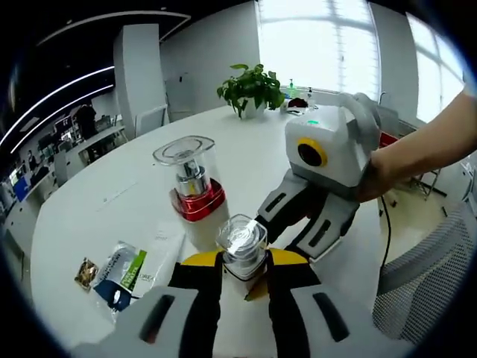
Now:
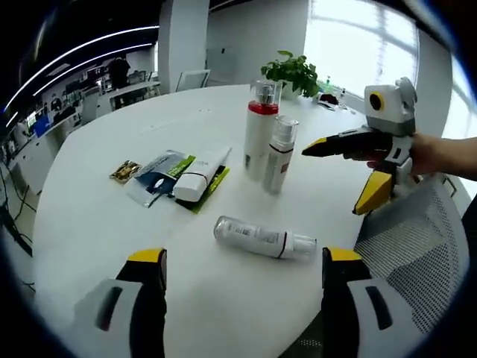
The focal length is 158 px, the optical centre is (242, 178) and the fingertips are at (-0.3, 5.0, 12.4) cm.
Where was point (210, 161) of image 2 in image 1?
[163, 259]
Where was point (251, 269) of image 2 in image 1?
out of view
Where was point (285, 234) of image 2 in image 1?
out of view
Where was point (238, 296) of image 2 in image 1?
out of view
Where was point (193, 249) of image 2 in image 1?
out of view
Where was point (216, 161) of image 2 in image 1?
[170, 258]
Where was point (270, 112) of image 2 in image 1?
[202, 214]
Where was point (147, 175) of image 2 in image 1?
[104, 285]
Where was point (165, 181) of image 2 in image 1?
[121, 294]
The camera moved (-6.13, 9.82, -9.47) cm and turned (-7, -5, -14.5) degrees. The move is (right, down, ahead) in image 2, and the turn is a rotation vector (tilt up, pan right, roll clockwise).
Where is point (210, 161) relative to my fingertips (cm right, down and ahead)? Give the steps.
Match in image 1: (163, 259)
Lens distortion: too large to triangulate
Estimated depth ≈ 27.1 cm
Right of the camera = (x - centre x) · depth / focal length = (210 - 242) · 27.1 / 158 = -5.5 cm
Down from the camera = (y - centre y) · depth / focal length = (161 - 178) · 27.1 / 158 = -2.9 cm
From the fingertips = (right, down, depth) - fingertips = (-5.5, -2.9, 27.1) - (-0.3, 5.0, 12.4) = (-5.2, -7.9, 14.7) cm
If I closed now, would that point be between the fingertips? no
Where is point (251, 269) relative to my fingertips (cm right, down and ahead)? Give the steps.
Match in image 1: out of view, so can't triangulate
Estimated depth ≈ 16.4 cm
Right of the camera ≈ 1.1 cm
Down from the camera ≈ 10.7 cm
From the fingertips = (right, down, depth) - fingertips = (1.1, 10.7, 16.4) - (-0.3, 5.0, 12.4) = (1.4, 5.7, 4.0) cm
If I closed now, would that point be between the fingertips? no
